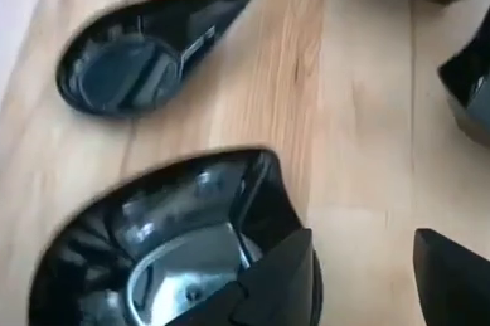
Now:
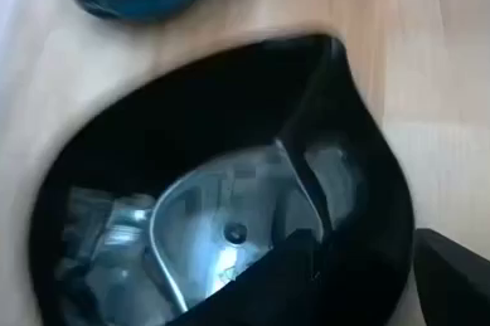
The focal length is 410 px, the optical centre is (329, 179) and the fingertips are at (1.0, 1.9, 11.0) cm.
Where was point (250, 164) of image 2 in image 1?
[205, 239]
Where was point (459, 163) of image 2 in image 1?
[360, 238]
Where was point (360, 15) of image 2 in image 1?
[295, 118]
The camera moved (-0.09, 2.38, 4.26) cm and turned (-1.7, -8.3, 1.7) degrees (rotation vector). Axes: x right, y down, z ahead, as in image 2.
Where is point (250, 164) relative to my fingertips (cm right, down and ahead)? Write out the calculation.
Match in image 1: (205, 239)
Lens distortion: small
Corrected for the turn = (205, 239) rotated by (1.7, 8.3, -1.7) degrees = (269, 228)
Parallax in y = 228 − 164 = 64 px
Pixels from centre = 228 − 179 = 49 px
Depth = (focal length × move down − pixels from centre × move ahead) ÷ parallax = (410 × 2.38 − 49 × 4.26) ÷ 64 = (975.8 − 208.74) ÷ 64 = 767.06 ÷ 64 = 12.0 cm
Right of the camera = (x − centre x) × depth ÷ focal length = (250 − 329) × 12.0 ÷ 410 = -2.3 cm
Down from the camera = (y − centre y) × depth ÷ focal length = (164 − 179) × 12.0 ÷ 410 = -0.4 cm
Offset = (right, down, depth) − fingertips = (-2.3, -0.4, 12.0) − (1.0, 1.9, 11.0) = (-3.3, -2.3, 1.0) cm
Between the fingers? no
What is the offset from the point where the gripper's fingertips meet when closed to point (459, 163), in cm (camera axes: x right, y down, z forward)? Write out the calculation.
Match in image 1: (360, 238)
Lens distortion: small
Corrected for the turn = (360, 238) rotated by (1.7, 8.3, -1.7) degrees = (422, 225)
Parallax in y = 225 − 163 = 62 px
Pixels from centre = 225 − 179 = 46 px
Depth = (focal length × move down − pixels from centre × move ahead) ÷ parallax = (410 × 2.38 − 46 × 4.26) ÷ 62 = (975.8 − 195.96) ÷ 62 = 779.84 ÷ 62 = 12.6 cm
Right of the camera = (x − centre x) × depth ÷ focal length = (459 − 329) × 12.6 ÷ 410 = 4.0 cm
Down from the camera = (y − centre y) × depth ÷ focal length = (163 − 179) × 12.6 ÷ 410 = -0.5 cm
Offset = (right, down, depth) − fingertips = (4.0, -0.5, 12.6) − (1.0, 1.9, 11.0) = (3.0, -2.4, 1.6) cm
Between the fingers? no
